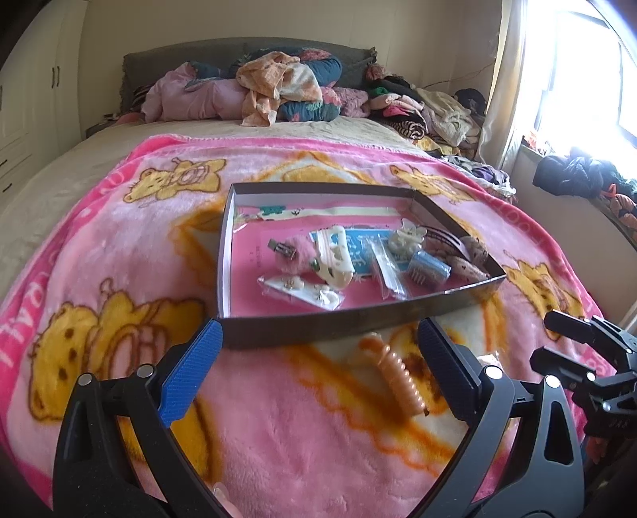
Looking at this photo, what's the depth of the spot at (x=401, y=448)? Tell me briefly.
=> The camera is 12.4 centimetres from the spot at (x=401, y=448).
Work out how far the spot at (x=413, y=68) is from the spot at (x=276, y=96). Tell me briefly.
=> approx 175.6 centimetres
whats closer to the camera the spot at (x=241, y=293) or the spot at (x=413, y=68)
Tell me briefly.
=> The spot at (x=241, y=293) sits closer.
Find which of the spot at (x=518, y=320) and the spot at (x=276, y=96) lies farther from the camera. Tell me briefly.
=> That would be the spot at (x=276, y=96).
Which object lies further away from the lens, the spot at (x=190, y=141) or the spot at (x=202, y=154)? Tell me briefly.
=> That would be the spot at (x=190, y=141).
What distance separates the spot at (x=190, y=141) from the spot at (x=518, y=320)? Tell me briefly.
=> ~81.9 centimetres
